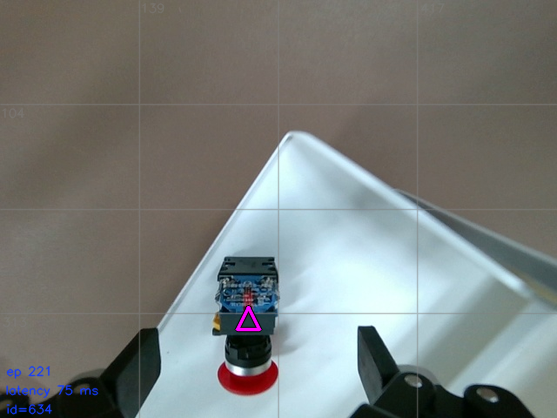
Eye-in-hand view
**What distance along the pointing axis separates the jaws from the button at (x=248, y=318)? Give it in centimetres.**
3.0 cm

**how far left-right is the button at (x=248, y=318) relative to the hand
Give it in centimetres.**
left by 0.7 cm

